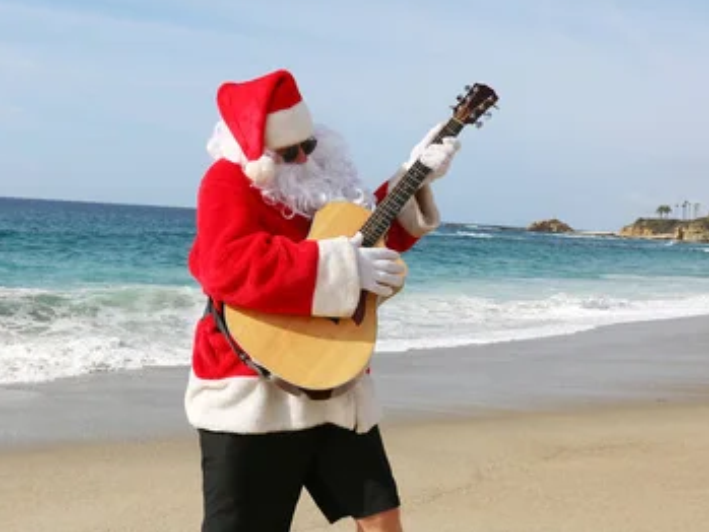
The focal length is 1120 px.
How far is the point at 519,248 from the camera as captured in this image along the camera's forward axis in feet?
186

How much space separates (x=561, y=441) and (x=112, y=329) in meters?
6.49

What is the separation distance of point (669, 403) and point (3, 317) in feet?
24.0

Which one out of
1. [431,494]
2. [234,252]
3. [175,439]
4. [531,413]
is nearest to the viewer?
[234,252]

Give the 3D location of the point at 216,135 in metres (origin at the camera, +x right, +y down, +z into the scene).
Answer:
(-0.36, -0.34, 2.89)

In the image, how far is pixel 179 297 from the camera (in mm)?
15922

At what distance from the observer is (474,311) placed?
647 inches

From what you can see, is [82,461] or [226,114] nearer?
[226,114]

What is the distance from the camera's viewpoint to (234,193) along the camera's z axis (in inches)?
107

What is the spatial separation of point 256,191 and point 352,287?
35 cm

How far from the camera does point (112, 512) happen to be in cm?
455

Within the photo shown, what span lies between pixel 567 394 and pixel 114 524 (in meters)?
4.75

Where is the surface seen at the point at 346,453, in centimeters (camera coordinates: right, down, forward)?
(-2, 48, 284)

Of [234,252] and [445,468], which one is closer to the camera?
[234,252]

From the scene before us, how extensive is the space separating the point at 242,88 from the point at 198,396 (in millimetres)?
789

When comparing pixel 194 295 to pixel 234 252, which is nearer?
pixel 234 252

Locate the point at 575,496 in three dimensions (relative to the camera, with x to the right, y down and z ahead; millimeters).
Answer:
(997, 1039, 5073)

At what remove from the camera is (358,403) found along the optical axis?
112 inches

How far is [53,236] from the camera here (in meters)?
40.3

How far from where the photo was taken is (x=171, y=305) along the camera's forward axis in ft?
48.8

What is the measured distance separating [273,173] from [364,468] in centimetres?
78

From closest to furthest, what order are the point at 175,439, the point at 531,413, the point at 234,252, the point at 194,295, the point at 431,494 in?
the point at 234,252 → the point at 431,494 → the point at 175,439 → the point at 531,413 → the point at 194,295

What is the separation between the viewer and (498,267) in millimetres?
33705
